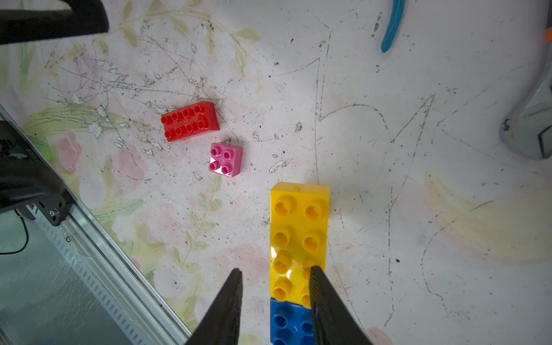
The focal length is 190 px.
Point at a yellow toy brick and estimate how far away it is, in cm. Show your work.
Location: (300, 203)
Edges: (270, 244), (325, 246)
Size in the image = sqrt((325 - 270)**2 + (246 - 244)**2) = 55 px
True size ~ 3.0 cm
Depth = focal length * true size / size in the image = 190 * 3.0 / 55 = 10.4 cm
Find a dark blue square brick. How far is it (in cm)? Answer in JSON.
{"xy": [290, 316], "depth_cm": 11.5}
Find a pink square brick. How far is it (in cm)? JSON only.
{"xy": [225, 164], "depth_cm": 22.1}
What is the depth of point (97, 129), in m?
0.294
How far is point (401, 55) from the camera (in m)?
0.174
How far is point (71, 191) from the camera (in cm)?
33.7
